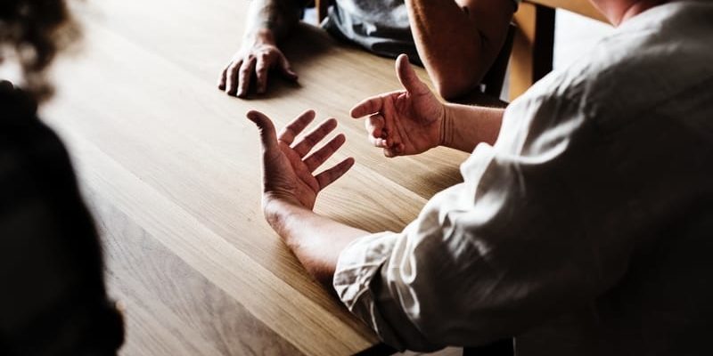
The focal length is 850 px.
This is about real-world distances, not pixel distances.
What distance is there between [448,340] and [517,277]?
0.12 m

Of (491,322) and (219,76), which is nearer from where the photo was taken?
(491,322)

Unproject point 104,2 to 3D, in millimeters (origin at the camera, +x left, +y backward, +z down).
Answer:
(573, -1939, -401)

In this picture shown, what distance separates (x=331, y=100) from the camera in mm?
1649

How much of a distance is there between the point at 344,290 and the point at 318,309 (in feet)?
0.18

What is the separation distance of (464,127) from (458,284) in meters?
0.57

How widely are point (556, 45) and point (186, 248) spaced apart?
3.20 m

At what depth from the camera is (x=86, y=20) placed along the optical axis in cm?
70

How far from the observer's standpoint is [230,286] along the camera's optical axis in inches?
46.5

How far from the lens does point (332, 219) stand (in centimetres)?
133

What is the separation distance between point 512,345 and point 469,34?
0.74 m

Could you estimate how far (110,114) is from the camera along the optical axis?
161cm

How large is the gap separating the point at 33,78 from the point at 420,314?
53 centimetres

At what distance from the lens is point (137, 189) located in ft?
4.59

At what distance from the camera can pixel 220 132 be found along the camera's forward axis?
155 centimetres

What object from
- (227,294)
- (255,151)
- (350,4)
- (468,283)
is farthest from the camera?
(350,4)

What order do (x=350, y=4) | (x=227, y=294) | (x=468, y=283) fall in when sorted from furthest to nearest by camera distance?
(x=350, y=4) → (x=227, y=294) → (x=468, y=283)

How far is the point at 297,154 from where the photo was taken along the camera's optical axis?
1422 millimetres

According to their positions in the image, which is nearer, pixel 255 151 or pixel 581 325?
pixel 581 325

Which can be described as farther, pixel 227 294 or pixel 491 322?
pixel 227 294

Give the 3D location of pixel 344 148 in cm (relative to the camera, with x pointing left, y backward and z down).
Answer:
(2, -151, -5)

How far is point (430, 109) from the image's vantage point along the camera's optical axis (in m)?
1.49

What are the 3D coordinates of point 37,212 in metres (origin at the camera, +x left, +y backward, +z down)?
(0.24, -0.65, 0.03)
